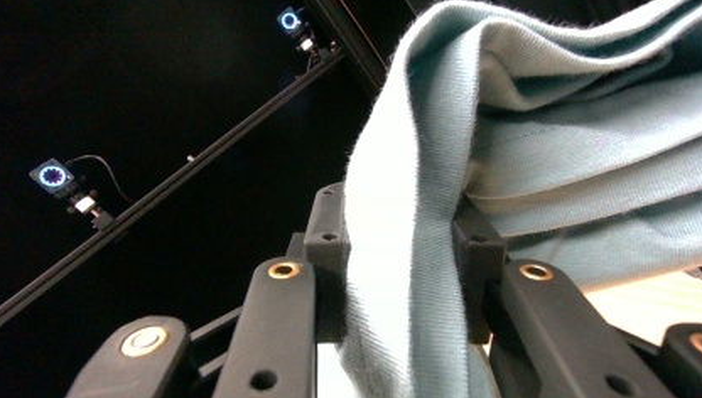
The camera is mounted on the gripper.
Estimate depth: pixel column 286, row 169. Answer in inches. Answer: Roughly 52.5 inches.
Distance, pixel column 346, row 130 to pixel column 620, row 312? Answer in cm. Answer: Close to 124.8 centimeters.
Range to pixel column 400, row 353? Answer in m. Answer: About 0.066 meters.
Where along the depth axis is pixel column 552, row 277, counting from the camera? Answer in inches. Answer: Estimated at 2.8 inches.
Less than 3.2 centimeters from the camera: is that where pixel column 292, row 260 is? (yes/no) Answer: no
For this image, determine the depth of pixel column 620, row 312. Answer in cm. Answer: Close to 32.0 centimeters.
